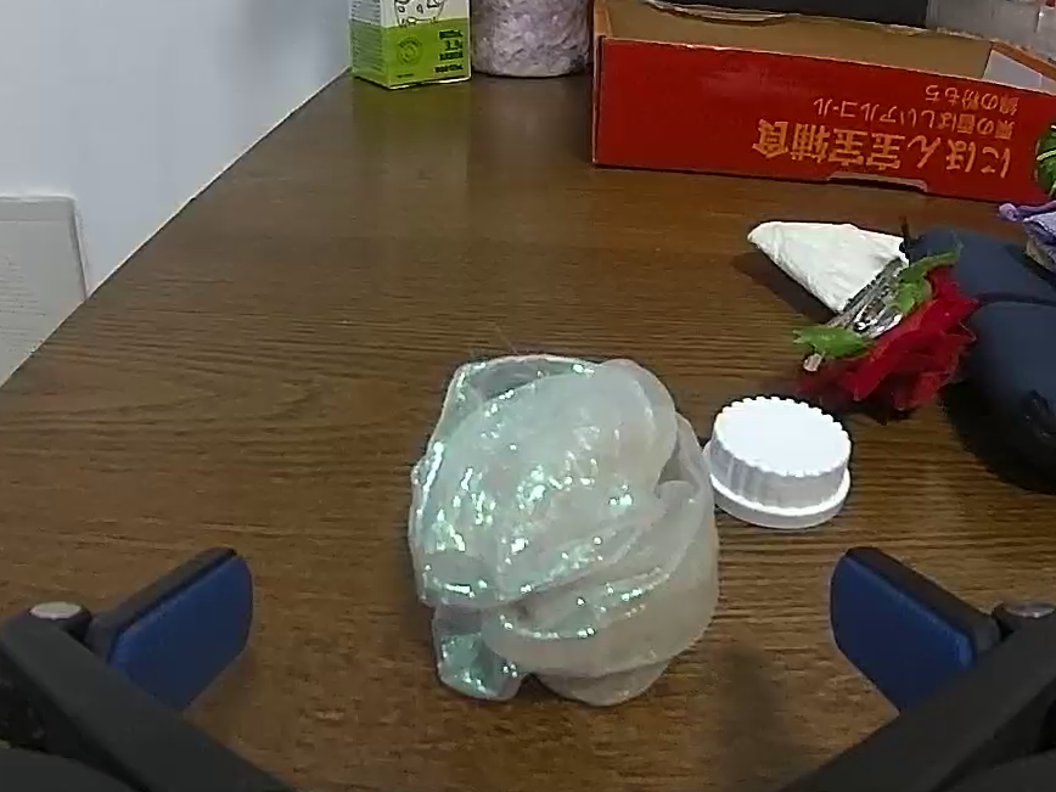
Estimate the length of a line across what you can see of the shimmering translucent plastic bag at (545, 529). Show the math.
True size ≈ 5.5 cm
Edges: (409, 529), (714, 529)
Apparent size = 714 - 409 = 305 px
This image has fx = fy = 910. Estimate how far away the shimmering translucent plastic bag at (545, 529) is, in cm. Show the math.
Distance = focal length * true size / apparent size = 910 * 5.5 / 305 = 16.4 cm
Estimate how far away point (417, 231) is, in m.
0.396
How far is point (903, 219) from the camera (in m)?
0.439
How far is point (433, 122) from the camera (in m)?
0.569
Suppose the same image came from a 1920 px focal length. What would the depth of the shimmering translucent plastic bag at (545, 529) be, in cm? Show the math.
Distance = focal length * true size / apparent size = 1920 * 5.5 / 305 = 34.6 cm
